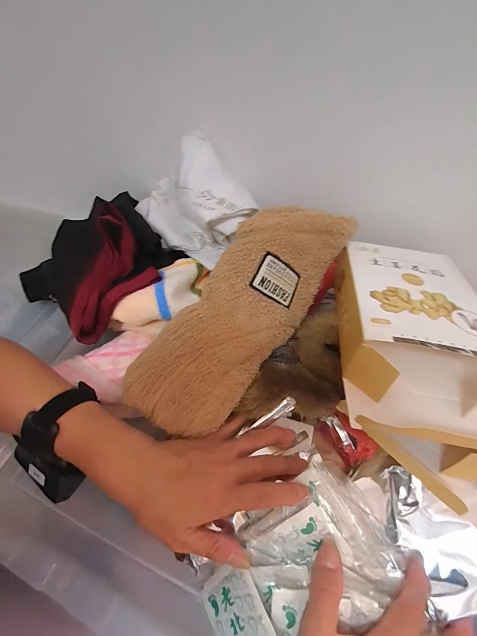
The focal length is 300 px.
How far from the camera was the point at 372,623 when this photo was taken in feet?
0.724

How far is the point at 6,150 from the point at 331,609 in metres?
0.939

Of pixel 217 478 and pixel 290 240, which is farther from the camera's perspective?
pixel 290 240

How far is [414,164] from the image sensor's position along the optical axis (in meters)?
0.398

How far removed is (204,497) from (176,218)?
0.353 meters

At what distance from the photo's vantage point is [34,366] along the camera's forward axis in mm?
291

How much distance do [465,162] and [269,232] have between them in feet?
1.000

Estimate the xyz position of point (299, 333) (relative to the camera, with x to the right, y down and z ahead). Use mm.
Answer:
(71, 18, 347)

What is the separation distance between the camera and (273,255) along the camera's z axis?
291 mm

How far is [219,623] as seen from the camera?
24.0 centimetres

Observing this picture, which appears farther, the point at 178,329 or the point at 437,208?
the point at 437,208

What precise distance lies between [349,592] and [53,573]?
273 mm

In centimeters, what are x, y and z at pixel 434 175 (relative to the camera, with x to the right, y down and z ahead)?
(26.5, -19.3, 40.1)

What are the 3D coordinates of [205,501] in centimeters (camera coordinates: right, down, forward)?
(-2.7, 14.7, 23.8)

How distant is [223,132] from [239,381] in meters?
0.304

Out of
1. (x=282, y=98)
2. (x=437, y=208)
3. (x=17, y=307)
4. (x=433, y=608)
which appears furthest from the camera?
(x=17, y=307)

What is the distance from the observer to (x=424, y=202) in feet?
1.387

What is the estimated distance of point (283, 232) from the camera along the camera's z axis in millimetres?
291

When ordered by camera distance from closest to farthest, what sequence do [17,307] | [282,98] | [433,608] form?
[433,608]
[282,98]
[17,307]

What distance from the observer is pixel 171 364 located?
27.8 cm

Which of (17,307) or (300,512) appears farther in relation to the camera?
(17,307)

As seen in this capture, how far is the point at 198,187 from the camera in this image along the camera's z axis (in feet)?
1.171

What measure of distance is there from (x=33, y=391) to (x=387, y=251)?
0.395 metres
